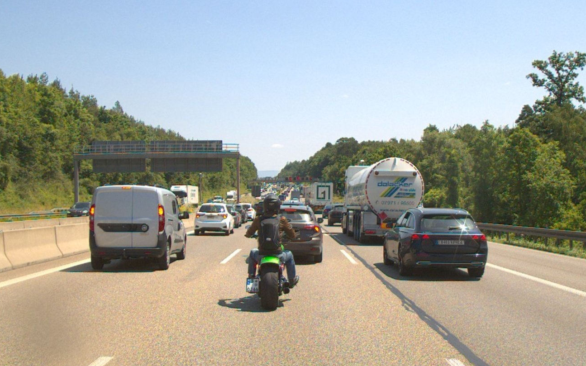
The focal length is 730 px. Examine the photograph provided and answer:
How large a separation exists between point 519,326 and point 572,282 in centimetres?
605

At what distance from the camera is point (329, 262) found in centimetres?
1999

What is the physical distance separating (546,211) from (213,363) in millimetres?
49733

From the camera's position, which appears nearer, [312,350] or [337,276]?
[312,350]

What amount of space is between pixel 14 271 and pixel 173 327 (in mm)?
8549

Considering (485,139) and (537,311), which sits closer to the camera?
(537,311)

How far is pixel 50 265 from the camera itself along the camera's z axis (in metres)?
17.8

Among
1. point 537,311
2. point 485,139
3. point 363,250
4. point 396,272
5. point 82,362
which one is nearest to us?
point 82,362

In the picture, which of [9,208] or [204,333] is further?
[9,208]

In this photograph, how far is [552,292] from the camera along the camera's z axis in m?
13.2

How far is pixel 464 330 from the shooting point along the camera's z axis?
9.06m

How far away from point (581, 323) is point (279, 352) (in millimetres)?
4451

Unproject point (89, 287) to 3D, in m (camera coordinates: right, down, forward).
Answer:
(-3.75, 1.85, 13.53)

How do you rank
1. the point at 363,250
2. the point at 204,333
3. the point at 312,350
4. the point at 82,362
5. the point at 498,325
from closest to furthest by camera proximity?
the point at 82,362 → the point at 312,350 → the point at 204,333 → the point at 498,325 → the point at 363,250

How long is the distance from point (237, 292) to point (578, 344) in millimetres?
6348

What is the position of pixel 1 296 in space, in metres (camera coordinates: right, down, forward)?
(-4.82, 1.79, 12.19)

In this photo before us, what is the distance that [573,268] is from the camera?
1836 cm

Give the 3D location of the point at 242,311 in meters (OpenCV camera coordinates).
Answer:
(-0.73, 1.78, 10.58)

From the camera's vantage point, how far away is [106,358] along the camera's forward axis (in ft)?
24.0

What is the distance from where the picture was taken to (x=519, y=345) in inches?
318

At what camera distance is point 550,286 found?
14.3m

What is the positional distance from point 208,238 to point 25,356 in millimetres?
24744

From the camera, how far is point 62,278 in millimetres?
15066
